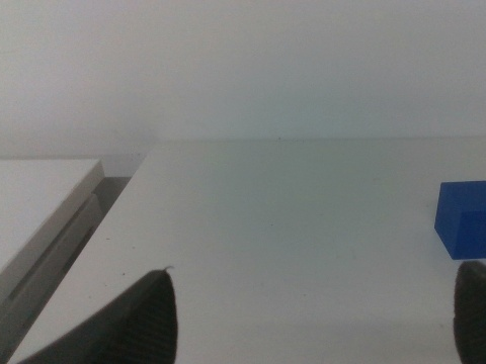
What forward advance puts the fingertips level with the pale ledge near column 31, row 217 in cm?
Roughly 32.6 centimetres
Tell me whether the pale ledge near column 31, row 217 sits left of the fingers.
Yes
